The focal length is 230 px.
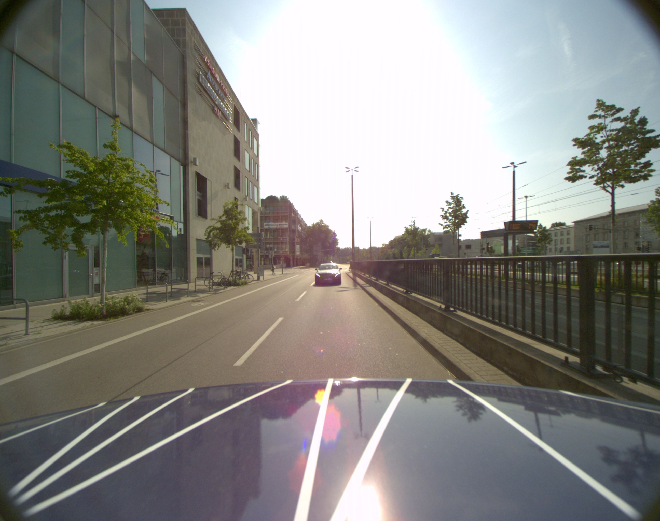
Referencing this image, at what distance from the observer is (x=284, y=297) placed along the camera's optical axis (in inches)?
445

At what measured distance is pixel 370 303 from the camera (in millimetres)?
8888

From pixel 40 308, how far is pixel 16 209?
373 centimetres

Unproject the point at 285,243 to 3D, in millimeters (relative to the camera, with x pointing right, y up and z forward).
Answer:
(-14326, 6084, 72630)

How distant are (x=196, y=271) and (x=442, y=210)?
20.2m

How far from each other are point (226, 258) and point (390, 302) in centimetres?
2045

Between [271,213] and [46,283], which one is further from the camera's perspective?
[271,213]

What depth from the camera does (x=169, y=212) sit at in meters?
16.1

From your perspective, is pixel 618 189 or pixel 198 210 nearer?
pixel 618 189

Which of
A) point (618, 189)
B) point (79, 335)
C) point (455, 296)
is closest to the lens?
point (455, 296)

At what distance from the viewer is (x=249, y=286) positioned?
59.1 ft

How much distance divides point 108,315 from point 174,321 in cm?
218

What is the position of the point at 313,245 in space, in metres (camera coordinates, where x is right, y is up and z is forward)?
(-6.00, 5.98, 76.58)

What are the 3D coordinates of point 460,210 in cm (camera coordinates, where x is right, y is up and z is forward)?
(967, 393, 1733)

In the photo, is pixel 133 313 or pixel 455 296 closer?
pixel 455 296

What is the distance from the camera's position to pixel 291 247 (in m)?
72.8

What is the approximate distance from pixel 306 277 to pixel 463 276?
873 inches

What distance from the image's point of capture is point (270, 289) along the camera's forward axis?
50.7 ft

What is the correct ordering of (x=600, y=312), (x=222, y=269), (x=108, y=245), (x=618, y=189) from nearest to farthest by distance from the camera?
(x=600, y=312) → (x=618, y=189) → (x=108, y=245) → (x=222, y=269)

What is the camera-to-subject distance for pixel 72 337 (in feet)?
19.3

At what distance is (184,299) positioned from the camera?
1140cm

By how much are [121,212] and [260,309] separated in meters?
5.57

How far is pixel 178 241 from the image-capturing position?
23.2 metres
